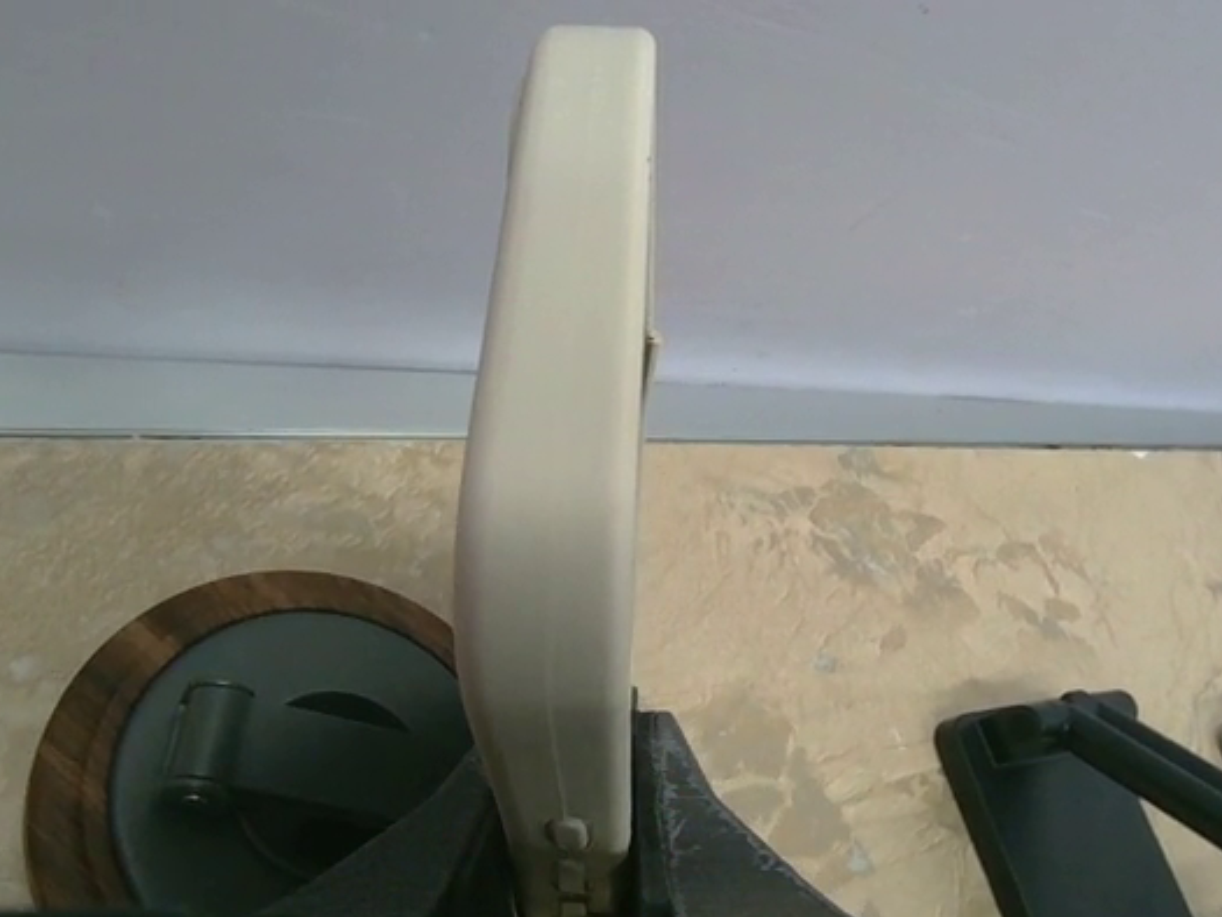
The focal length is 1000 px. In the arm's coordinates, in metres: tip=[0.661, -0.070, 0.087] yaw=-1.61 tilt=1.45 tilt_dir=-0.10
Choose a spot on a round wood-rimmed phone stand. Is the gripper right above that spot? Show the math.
Round wood-rimmed phone stand: at (143, 750)
Where the gripper would land: (443, 865)
Gap right in the picture ≈ -0.058 m
Gap up in the picture ≈ 0.006 m
Picture right, in the arm's axes = (cos(yaw), sin(yaw)) = (cos(-1.61), sin(-1.61)) = (-0.039, -0.999)
Picture up, in the arm's axes = (-sin(yaw), cos(yaw)) = (0.999, -0.039)
Move = gap right × picture right + gap up × picture up = -0.058 × (-0.039, -0.999) + 0.006 × (0.999, -0.039) = (0.008, 0.058) m
Goal = tip + move = (0.661, -0.070) + (0.008, 0.058) = (0.669, -0.012) m
Length of the move = √(0.008² + 0.058²) = 0.059 m
Lined up (within 0.02 m)? 0.059 ≥ 0.02, so no
